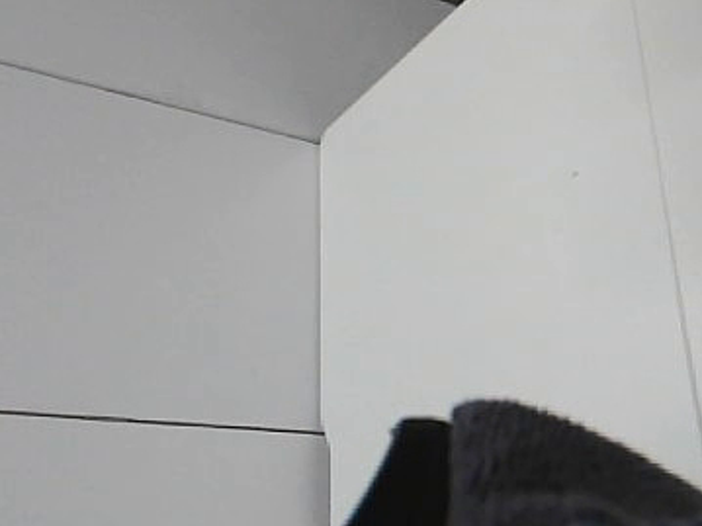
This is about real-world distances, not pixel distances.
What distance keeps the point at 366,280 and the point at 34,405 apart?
1.196ft

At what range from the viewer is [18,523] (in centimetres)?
95.5

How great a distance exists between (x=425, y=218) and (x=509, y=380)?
0.233m

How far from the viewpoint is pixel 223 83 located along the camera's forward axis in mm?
1241

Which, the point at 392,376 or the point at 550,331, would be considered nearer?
the point at 550,331

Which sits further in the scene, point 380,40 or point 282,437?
point 380,40

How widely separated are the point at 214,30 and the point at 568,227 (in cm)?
64.0

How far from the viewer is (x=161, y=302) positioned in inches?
43.17

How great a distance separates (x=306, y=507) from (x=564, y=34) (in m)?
0.588

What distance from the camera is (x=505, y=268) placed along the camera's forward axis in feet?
2.895

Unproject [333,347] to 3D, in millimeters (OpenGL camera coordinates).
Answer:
(-20, -99, -1151)

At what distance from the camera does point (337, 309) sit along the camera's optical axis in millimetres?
1156

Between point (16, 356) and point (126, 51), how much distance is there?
397 mm

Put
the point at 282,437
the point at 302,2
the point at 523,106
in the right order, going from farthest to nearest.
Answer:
the point at 302,2 > the point at 282,437 > the point at 523,106

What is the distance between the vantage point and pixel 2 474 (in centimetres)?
96.3

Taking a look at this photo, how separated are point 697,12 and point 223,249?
62.6 centimetres

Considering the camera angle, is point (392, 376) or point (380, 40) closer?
point (392, 376)

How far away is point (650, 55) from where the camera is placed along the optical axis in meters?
0.762

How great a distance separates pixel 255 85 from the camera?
4.145ft

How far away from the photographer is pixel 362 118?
118.3cm

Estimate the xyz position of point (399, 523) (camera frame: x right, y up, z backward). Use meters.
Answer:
(0.005, -0.024, -0.091)

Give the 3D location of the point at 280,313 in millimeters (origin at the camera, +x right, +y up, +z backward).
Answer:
(-83, -60, -1162)

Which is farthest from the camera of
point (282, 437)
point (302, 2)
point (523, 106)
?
point (302, 2)
